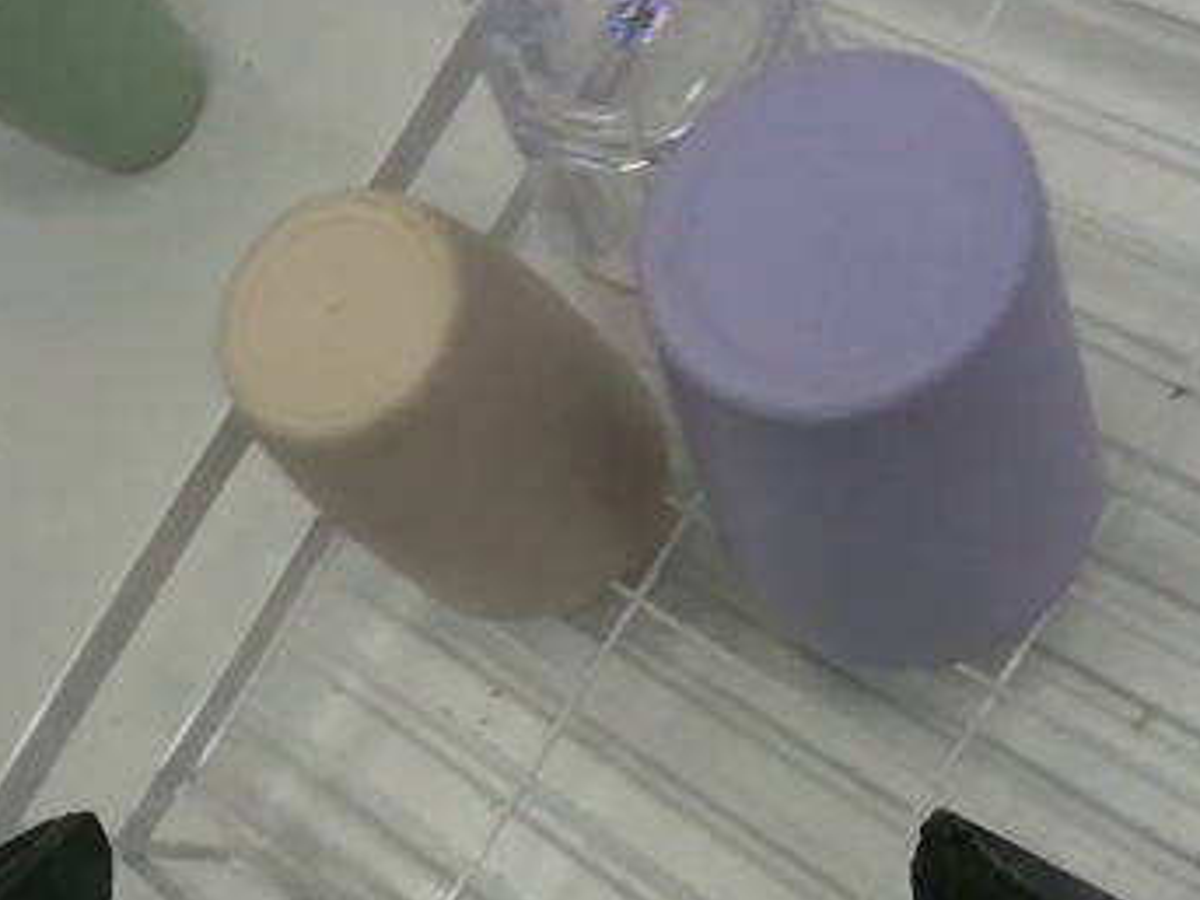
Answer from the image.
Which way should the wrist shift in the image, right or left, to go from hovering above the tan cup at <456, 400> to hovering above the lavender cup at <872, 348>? Right
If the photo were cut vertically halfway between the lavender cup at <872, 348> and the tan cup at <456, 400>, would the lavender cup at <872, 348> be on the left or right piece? Right
